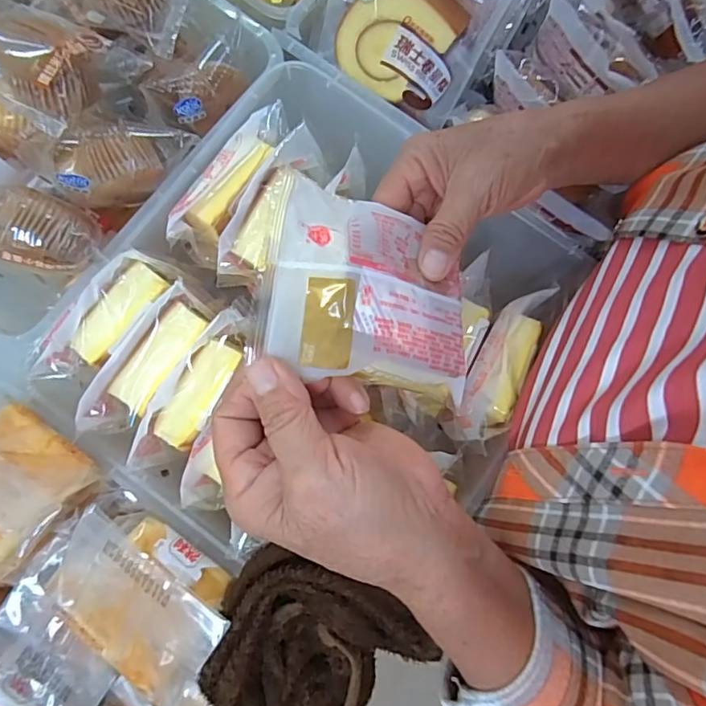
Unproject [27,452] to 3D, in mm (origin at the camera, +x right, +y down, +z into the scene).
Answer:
(-187, 55, 308)

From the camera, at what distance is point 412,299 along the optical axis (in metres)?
0.246

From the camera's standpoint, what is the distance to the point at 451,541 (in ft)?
0.689

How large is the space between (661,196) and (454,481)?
21.3 centimetres

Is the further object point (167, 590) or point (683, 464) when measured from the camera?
point (167, 590)

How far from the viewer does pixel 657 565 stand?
19.2cm

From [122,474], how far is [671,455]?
29.9 centimetres

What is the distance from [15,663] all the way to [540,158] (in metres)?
0.427

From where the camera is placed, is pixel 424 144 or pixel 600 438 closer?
pixel 600 438

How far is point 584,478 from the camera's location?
236 millimetres

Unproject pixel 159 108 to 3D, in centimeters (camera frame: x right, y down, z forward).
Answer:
(-12.9, -16.3, 32.8)

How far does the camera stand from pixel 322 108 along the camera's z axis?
353 millimetres

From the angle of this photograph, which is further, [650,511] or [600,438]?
[600,438]

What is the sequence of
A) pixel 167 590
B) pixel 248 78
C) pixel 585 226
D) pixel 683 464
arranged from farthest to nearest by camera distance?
pixel 248 78, pixel 585 226, pixel 167 590, pixel 683 464

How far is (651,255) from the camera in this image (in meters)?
0.249

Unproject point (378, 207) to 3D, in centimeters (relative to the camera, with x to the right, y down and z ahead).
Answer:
(1.3, -7.5, 25.7)

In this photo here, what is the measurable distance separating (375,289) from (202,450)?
16.4 centimetres

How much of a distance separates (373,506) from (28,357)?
26.3cm

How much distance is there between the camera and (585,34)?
0.302 m

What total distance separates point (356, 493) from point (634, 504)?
0.114 m

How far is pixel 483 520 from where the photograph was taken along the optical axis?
0.995 feet

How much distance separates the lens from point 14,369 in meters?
0.332

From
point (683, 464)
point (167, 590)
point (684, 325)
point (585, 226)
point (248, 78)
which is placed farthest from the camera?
point (248, 78)
